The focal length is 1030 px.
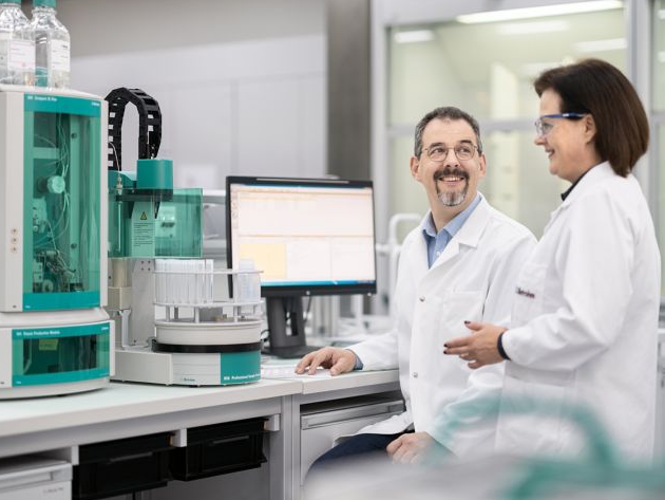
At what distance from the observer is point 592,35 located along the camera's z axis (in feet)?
14.8

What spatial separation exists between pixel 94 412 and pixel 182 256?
603mm

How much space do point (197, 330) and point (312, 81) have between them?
14.5ft

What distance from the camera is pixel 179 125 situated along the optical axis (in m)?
6.79

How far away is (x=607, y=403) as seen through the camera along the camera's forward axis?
1947 mm

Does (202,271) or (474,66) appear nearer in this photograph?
(202,271)

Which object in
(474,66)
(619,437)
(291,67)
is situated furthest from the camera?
(291,67)

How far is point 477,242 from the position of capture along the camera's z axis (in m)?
2.44

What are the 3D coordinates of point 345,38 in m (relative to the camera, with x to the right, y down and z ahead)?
(0.07, -1.07, 5.22)

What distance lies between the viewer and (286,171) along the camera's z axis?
6.52 meters

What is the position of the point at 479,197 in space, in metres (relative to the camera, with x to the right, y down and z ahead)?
(0.37, -0.13, 2.58)

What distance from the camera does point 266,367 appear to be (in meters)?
2.56

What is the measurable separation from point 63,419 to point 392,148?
342 cm

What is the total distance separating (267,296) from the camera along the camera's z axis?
274cm

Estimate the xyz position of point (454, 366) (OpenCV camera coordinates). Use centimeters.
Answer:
(28, 27, 239)

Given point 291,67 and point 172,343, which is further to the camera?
point 291,67

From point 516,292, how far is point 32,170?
3.25 ft

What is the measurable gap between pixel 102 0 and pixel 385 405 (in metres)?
5.90

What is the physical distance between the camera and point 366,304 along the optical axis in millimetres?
5056

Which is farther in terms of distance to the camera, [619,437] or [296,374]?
[296,374]

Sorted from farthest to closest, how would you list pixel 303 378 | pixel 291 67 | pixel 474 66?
pixel 291 67
pixel 474 66
pixel 303 378

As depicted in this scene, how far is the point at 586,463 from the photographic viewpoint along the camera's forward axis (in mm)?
857

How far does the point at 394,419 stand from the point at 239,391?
504mm
